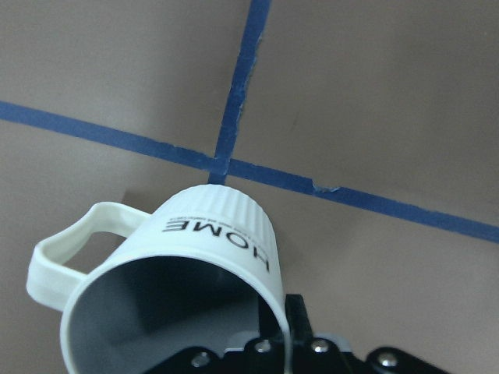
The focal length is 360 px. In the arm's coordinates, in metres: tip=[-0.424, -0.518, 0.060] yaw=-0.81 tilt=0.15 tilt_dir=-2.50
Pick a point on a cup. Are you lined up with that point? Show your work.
Cup: pixel (127, 301)
Spot straight below the gripper: (273, 256)
Gap right in the picture ≈ -0.071 m
Gap up in the picture ≈ 0.003 m
Picture right, in the arm's axes = (cos(yaw), sin(yaw)) = (cos(-0.81), sin(-0.81)) = (0.689, -0.724)
Picture up, in the arm's axes = (-sin(yaw), cos(yaw)) = (0.724, 0.689)
Move = gap right × picture right + gap up × picture up = -0.071 × (0.689, -0.724) + 0.003 × (0.724, 0.689) = (-0.047, 0.053) m
Target = tip + move = (-0.424, -0.518) + (-0.047, 0.053) = (-0.471, -0.465) m
Length of the move = √((-0.047)² + 0.053²) = 0.071 m
Lined up (within 0.02 m)? 0.071 ≥ 0.02, so no
